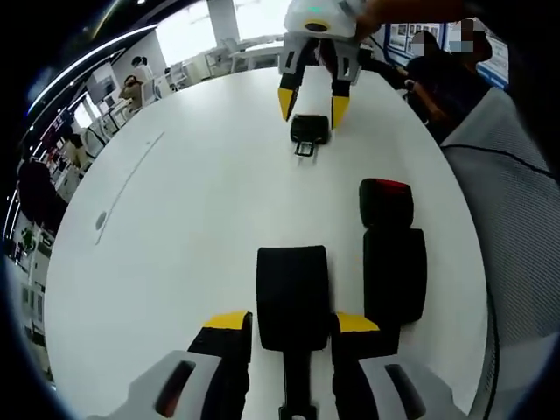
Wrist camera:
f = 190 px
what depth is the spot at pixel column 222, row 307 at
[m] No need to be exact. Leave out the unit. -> 0.14
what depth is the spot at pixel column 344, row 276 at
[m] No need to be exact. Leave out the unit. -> 0.15
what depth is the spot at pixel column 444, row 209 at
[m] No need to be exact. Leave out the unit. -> 0.17
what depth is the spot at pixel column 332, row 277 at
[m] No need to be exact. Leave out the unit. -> 0.15
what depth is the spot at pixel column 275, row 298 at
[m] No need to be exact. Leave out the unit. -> 0.12
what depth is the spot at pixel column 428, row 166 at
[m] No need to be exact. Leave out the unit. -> 0.21
